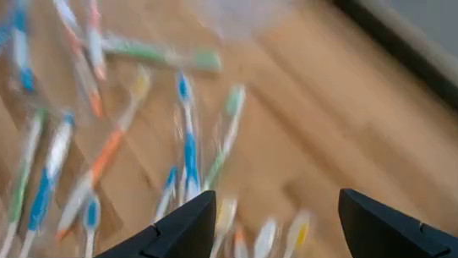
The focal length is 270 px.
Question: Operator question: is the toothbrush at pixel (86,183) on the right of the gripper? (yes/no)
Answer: no

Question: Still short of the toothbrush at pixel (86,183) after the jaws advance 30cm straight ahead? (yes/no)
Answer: no

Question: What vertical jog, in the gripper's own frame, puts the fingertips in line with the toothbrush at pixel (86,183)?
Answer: down: 6.6cm

